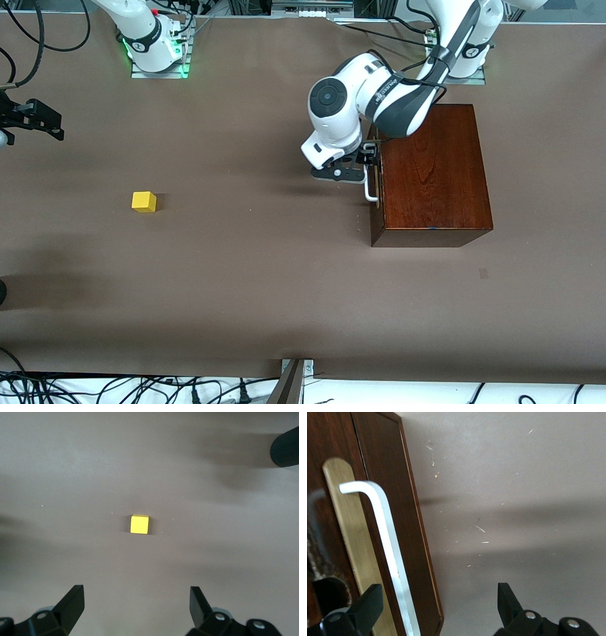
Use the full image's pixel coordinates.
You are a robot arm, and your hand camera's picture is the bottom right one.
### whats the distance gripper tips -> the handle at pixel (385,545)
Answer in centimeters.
The handle at pixel (385,545) is 5.9 cm away.

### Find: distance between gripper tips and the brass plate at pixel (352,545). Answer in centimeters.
Something like 8.1 cm.

